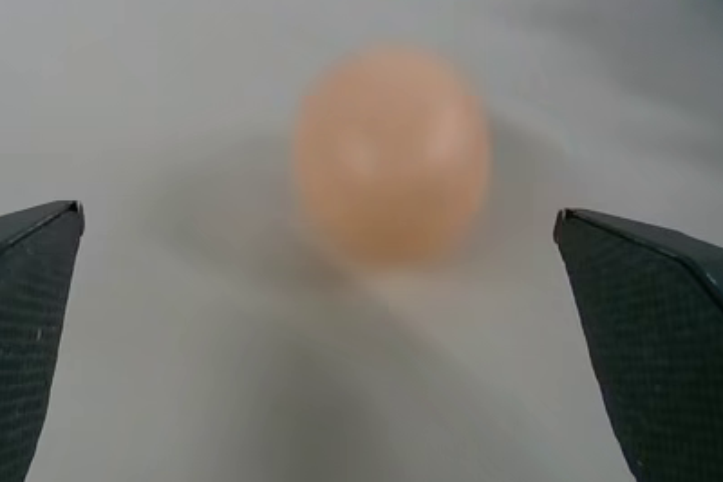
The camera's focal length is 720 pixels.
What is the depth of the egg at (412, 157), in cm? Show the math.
Actual size ≈ 4.2 cm
Edge pixels: (293, 157), (490, 157)
Size in the image = 490 − 293 = 197 px
Distance = focal length × actual size ÷ size in the image = 720 × 4.2 ÷ 197 = 15.4 cm
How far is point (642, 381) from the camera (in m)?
0.080
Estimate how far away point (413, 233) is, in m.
0.143
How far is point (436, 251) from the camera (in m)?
0.151
